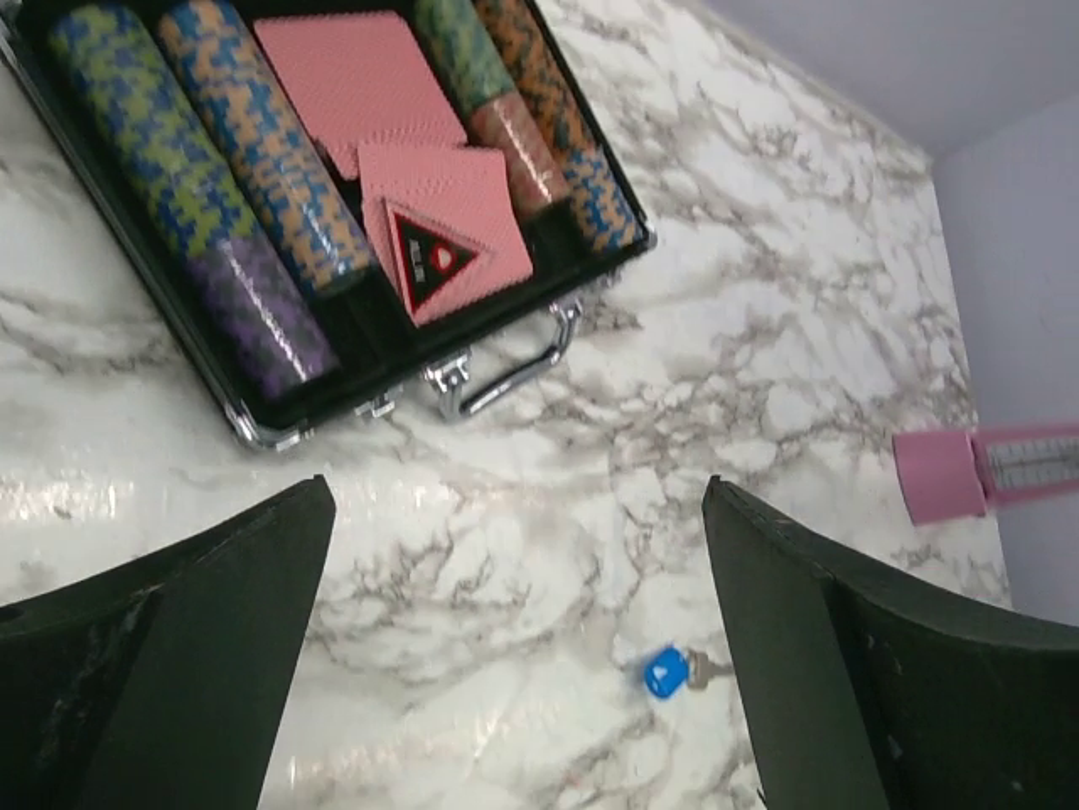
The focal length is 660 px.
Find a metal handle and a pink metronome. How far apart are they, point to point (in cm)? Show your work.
Metal handle: at (447, 378), depth ≈ 34.0 cm
Pink metronome: at (956, 473), depth ≈ 61.5 cm
Difference in the image plane ≈ 44.4 cm
Depth difference = 61.5 − 34.0 = 27.5 cm
Straight-line distance = √(difference in the image plane² + depth difference²) = √(44.4² + 27.5²) = 52.2 cm
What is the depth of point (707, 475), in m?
0.489
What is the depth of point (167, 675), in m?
0.086
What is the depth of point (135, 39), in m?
0.272
